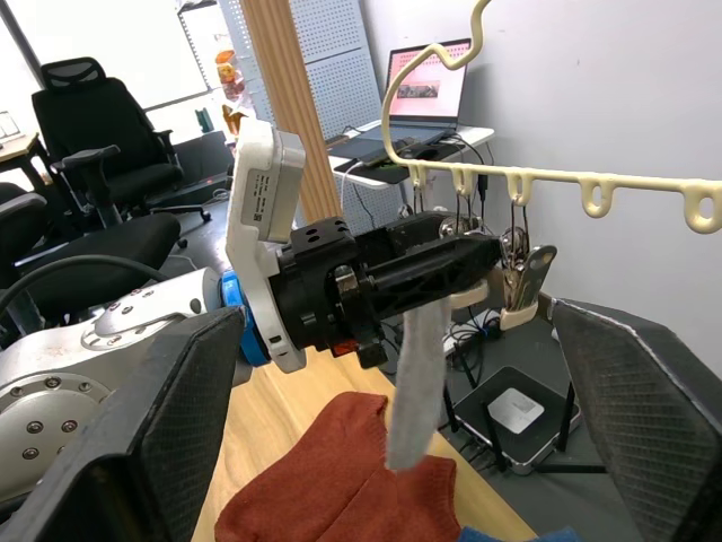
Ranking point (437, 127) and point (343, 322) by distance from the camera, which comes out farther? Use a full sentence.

Seen from the camera, of point (437, 127) and point (343, 322) the further one is point (437, 127).

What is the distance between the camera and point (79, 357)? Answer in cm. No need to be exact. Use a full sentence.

The distance from the camera to point (79, 357) comes out to 19 cm.

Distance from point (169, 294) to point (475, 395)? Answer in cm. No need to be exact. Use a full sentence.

Measured in 3D, the distance from point (475, 395) to point (169, 294) is 102 cm.

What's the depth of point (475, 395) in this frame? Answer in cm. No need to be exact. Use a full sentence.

Point (475, 395) appears at a camera distance of 111 cm.

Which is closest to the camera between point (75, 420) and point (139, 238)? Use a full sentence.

Out of point (75, 420) and point (139, 238), closest to the camera is point (75, 420).

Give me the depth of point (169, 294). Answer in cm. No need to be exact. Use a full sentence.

Point (169, 294) has a depth from the camera of 21 cm.

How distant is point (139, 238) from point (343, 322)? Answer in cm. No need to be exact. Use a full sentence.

Between point (343, 322) and point (139, 238), the distance is 131 cm.

